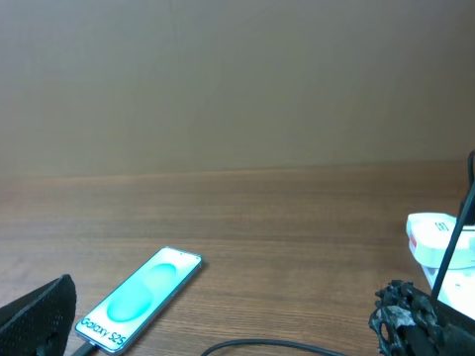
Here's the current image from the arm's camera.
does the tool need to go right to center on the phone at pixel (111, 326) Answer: No
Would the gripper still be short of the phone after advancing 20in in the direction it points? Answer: No
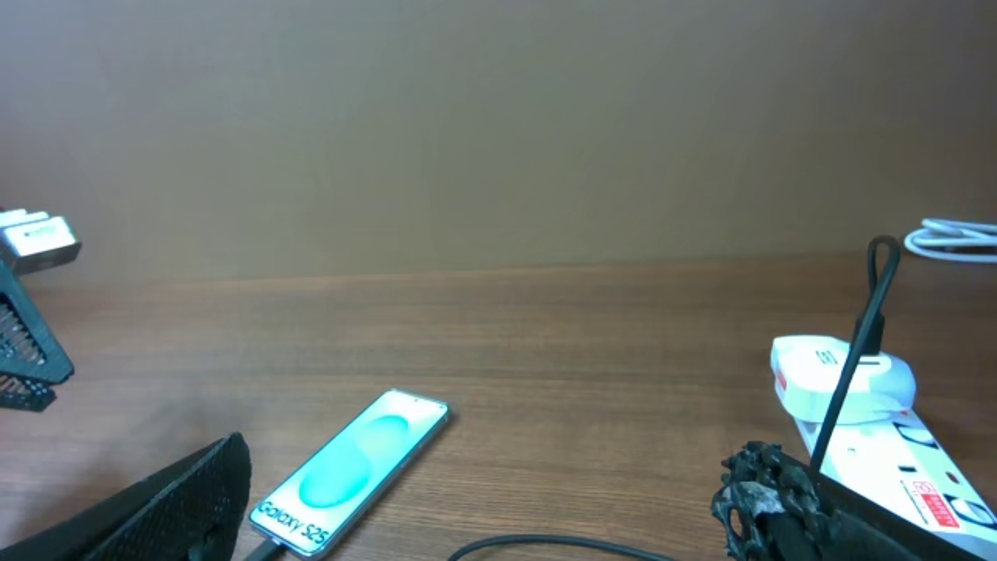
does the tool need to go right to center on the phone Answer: No
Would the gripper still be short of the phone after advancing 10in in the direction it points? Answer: No
